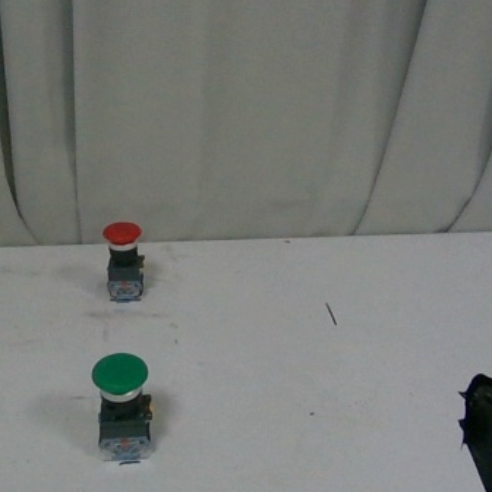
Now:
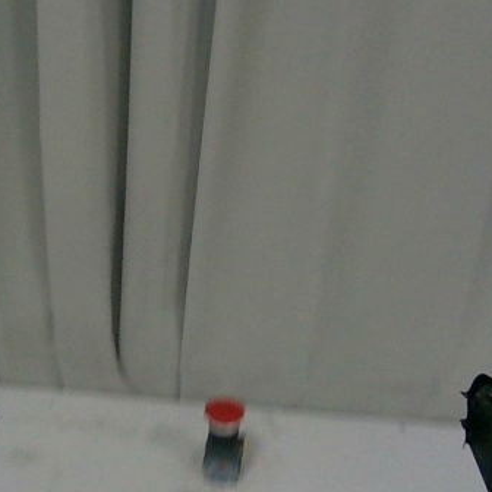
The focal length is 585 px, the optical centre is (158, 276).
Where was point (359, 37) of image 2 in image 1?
out of view
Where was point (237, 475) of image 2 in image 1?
[141, 293]
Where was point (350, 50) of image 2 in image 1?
out of view
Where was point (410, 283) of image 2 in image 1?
[283, 99]
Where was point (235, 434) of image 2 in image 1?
[133, 249]
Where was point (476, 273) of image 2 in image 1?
[340, 84]
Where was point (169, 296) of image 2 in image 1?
[58, 134]
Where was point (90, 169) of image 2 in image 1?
out of view
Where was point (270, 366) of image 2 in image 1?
[163, 197]
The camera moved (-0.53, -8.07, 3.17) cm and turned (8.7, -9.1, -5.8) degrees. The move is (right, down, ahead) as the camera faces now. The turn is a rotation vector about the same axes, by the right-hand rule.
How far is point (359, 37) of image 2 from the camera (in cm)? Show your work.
In image 1: out of view, so can't triangulate
Depth ≈ 47.2 cm
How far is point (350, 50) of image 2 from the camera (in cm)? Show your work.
In image 1: out of view, so can't triangulate
Depth ≈ 47.7 cm
